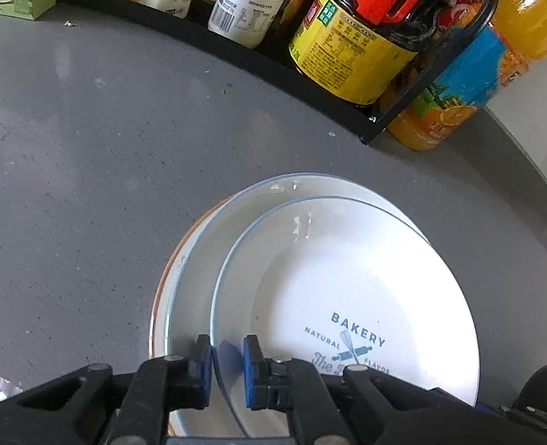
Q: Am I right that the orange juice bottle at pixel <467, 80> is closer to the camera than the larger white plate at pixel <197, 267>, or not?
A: Nope.
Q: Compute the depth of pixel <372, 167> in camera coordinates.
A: 318 millimetres.
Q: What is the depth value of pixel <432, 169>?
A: 371 millimetres.
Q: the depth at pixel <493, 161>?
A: 485 millimetres.
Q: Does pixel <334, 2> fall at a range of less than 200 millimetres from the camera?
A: Nope.
